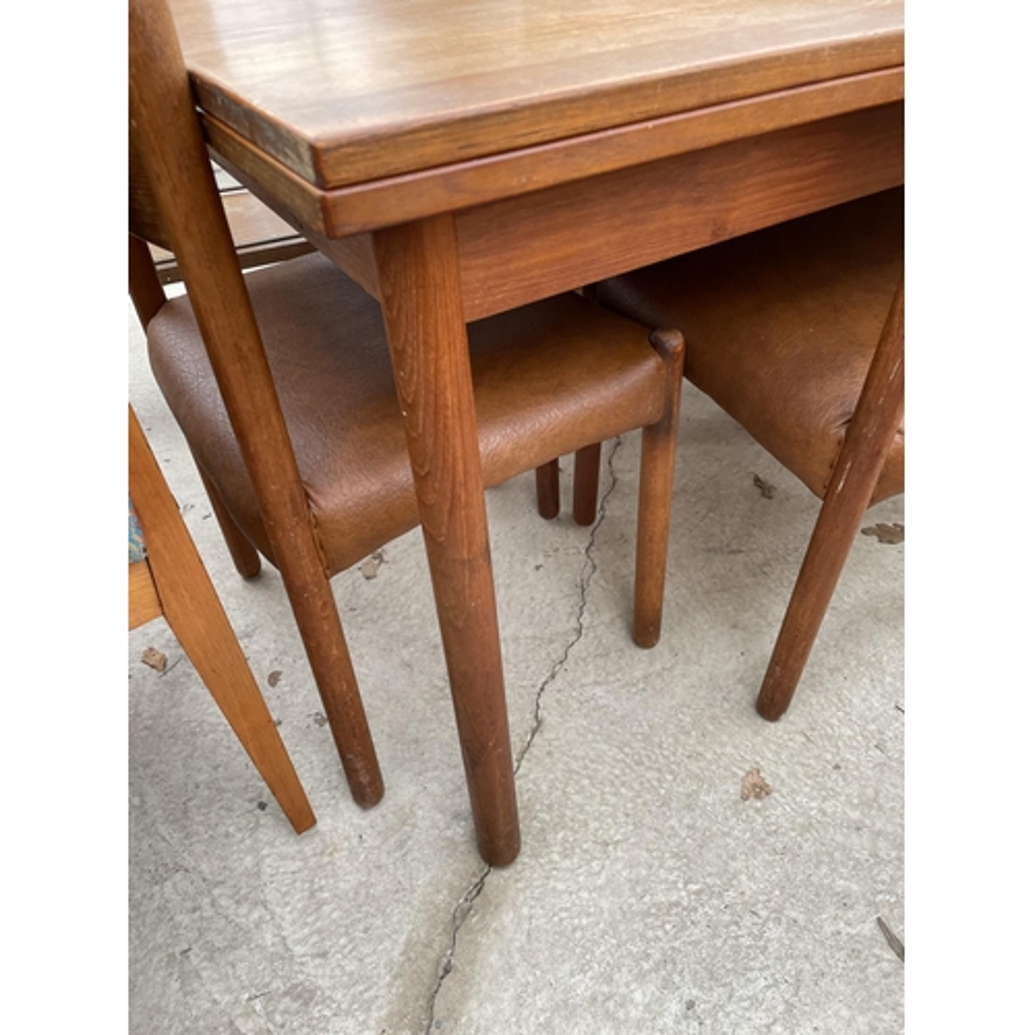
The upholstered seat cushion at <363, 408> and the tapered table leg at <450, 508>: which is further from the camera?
the upholstered seat cushion
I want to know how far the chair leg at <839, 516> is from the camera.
1.202 meters
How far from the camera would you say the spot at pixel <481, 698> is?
1.116 meters
